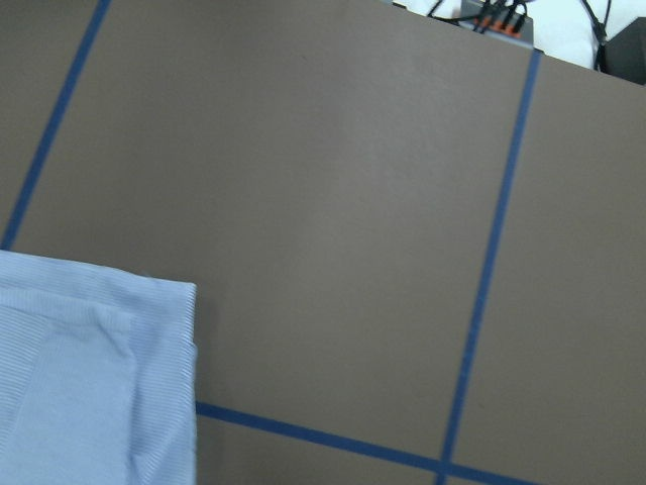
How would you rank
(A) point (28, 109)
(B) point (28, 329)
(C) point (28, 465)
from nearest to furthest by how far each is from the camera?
(C) point (28, 465) → (B) point (28, 329) → (A) point (28, 109)

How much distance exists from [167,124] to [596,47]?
1.727 feet

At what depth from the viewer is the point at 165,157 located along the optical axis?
39.9 cm

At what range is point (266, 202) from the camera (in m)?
0.40

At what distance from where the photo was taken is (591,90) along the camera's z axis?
1.519ft

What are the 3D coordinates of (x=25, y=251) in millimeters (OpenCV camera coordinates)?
(-239, 8, 372)

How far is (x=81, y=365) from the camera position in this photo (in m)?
0.36

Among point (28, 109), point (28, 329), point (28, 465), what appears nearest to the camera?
point (28, 465)

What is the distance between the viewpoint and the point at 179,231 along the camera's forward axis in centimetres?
39.0

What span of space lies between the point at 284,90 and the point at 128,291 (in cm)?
21.9

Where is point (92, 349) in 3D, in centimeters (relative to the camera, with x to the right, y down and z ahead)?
(-18.1, 8.4, 36.4)

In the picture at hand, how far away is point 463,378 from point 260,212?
0.23m

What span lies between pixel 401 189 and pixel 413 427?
0.672ft

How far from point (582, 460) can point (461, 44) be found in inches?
15.50

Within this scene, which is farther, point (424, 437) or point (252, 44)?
point (252, 44)

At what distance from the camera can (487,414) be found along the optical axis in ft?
1.30

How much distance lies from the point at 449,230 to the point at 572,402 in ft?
0.60

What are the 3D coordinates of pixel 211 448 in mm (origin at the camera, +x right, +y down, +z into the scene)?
(-88, 162, 366)

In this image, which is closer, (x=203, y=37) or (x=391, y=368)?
(x=391, y=368)

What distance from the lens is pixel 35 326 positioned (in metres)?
0.36

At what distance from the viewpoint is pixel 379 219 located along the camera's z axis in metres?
0.41

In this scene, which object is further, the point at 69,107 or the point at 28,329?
the point at 69,107

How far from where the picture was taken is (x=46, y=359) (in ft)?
1.17
